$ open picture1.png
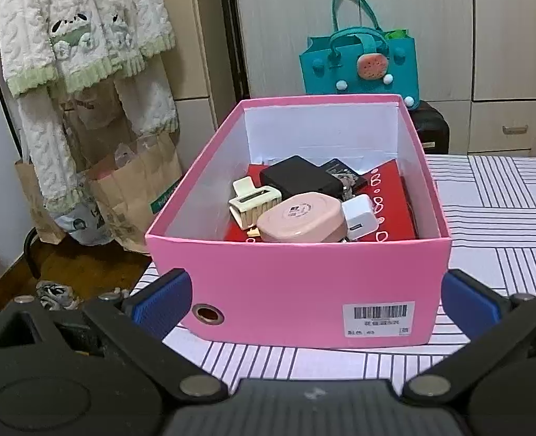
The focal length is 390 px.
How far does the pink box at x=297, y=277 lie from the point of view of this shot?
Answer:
approx. 253mm
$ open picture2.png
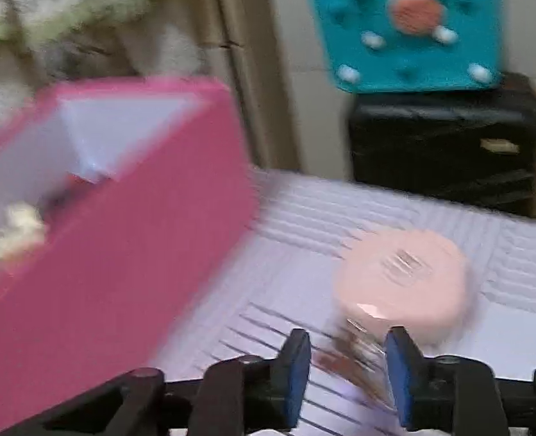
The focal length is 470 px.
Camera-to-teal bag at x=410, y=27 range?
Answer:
approx. 693mm
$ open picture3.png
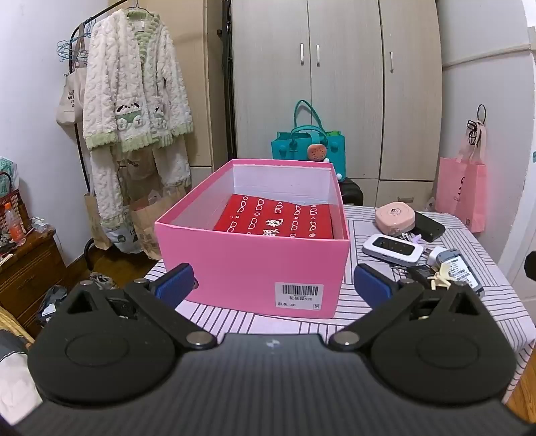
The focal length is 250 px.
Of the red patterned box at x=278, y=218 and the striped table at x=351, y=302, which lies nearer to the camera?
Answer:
the striped table
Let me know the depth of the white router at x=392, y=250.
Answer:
approx. 357mm
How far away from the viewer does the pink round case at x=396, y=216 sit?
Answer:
approx. 426mm
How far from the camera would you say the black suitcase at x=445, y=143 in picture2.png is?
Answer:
approx. 763mm
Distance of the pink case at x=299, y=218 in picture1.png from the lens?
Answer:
approx. 346mm
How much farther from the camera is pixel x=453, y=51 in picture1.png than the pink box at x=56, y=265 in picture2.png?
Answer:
797mm
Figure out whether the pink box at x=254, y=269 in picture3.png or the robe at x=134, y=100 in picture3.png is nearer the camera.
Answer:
the pink box
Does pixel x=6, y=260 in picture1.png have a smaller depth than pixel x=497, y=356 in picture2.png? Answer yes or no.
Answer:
no
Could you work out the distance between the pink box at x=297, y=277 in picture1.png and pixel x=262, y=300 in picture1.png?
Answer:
approx. 37mm
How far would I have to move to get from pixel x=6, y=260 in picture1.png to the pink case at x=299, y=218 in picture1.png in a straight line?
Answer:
approx. 1522mm
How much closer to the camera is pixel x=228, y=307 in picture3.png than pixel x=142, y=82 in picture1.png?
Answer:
926mm
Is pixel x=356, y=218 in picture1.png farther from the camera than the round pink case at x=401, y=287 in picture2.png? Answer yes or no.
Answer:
yes
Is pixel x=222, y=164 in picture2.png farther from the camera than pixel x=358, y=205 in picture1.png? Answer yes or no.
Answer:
no
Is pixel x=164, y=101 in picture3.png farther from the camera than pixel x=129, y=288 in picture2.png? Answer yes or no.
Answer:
yes
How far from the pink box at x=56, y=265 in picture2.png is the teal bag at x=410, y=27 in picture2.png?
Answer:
approx. 664mm
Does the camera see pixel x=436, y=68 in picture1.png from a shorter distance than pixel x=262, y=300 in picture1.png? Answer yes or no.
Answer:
no
